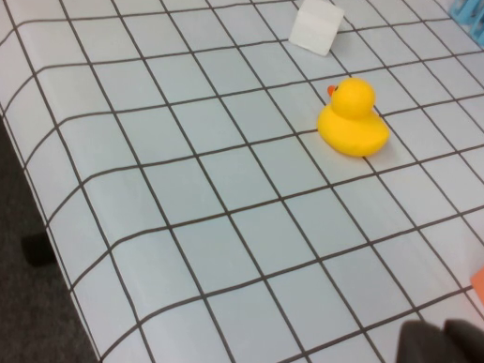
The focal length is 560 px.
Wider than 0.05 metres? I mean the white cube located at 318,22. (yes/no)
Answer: no
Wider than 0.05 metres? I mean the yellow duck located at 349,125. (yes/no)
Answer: no
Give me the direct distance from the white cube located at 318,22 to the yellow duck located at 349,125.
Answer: 10.7 centimetres
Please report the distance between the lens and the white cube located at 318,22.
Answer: 45.0 centimetres
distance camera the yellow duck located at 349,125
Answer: 39.3 centimetres
